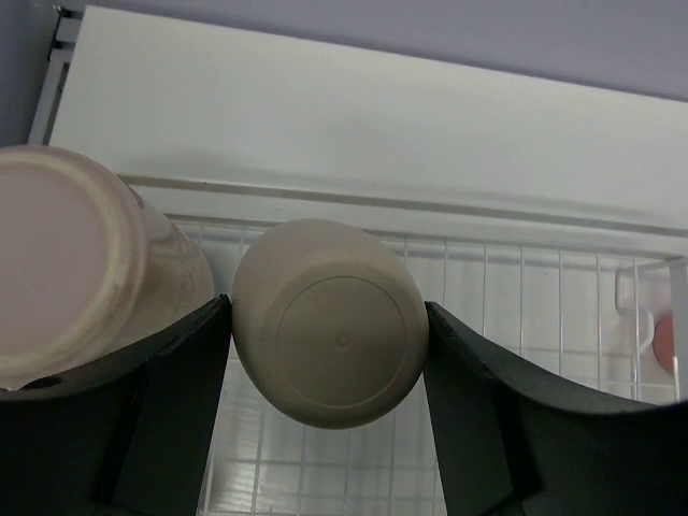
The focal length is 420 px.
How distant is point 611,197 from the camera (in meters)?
0.34

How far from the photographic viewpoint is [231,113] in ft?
1.07

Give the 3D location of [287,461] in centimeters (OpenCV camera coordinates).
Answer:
(-3.7, 13.7, 28.4)

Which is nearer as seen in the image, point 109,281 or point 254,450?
point 109,281

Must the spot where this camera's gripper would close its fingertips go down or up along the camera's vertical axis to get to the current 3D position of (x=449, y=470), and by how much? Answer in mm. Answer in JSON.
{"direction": "down", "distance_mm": 36}

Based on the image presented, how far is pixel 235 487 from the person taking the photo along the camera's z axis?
0.913 feet

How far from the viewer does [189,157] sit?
318mm

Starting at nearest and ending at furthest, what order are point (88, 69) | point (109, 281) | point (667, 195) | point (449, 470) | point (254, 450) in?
1. point (449, 470)
2. point (109, 281)
3. point (254, 450)
4. point (88, 69)
5. point (667, 195)

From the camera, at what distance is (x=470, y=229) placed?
327 mm

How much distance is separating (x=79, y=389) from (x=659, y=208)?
418 millimetres

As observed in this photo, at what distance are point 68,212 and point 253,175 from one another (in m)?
0.19

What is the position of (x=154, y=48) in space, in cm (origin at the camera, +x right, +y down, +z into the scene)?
(-14.9, -16.8, 33.1)

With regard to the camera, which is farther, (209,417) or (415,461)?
(415,461)

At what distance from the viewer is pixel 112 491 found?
7.2 centimetres

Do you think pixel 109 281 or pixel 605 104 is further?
pixel 605 104

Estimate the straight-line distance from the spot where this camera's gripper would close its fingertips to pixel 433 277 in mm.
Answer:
185

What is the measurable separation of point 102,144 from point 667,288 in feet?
1.49

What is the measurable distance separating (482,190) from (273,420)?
23.4 cm

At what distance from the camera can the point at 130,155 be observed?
1.030 ft

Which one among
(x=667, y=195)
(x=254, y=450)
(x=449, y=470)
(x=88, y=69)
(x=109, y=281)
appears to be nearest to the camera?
(x=449, y=470)

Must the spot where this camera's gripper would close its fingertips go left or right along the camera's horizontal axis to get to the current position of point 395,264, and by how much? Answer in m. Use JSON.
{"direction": "right", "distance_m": 0.021}

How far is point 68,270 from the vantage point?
0.14 m

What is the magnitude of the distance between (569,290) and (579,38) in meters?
0.19

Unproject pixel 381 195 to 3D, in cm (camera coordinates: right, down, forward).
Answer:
(3.0, -5.1, 32.5)

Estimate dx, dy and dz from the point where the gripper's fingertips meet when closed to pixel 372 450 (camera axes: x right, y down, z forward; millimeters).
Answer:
(27, 114, 141)

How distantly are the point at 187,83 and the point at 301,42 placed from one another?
9.8cm

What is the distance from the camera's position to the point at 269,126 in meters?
0.33
